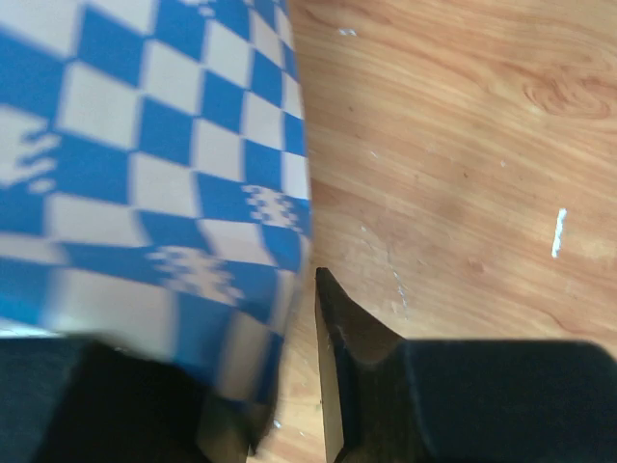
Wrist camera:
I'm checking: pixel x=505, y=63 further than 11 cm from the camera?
yes
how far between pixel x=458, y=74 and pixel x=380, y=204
About 8.0 cm, straight-line.
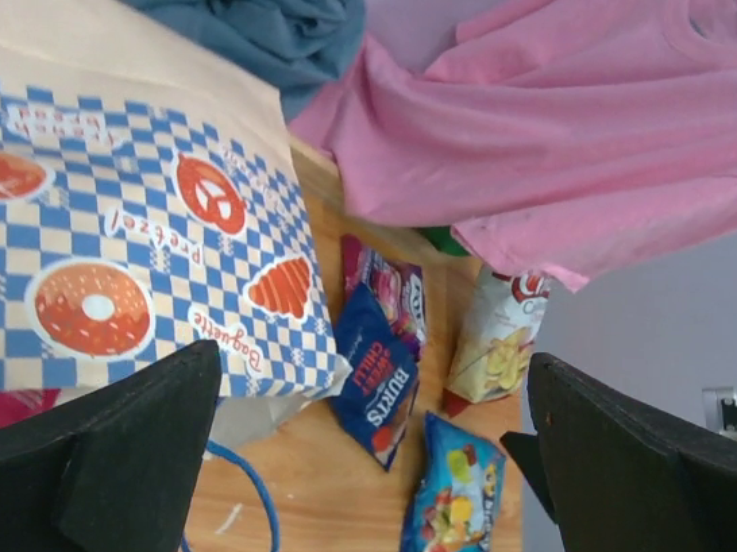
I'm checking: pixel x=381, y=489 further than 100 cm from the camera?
no
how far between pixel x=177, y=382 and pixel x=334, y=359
About 24.4 cm, straight-line.
